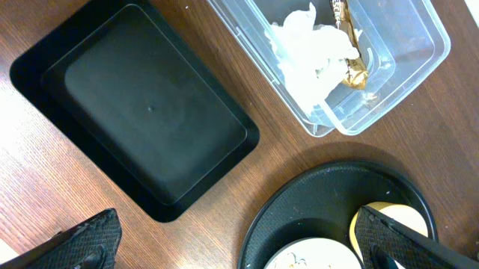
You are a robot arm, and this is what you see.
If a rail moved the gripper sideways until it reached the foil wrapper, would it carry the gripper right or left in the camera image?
right
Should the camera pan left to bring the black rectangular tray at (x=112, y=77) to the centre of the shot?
yes
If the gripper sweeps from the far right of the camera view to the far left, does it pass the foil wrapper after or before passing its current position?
before
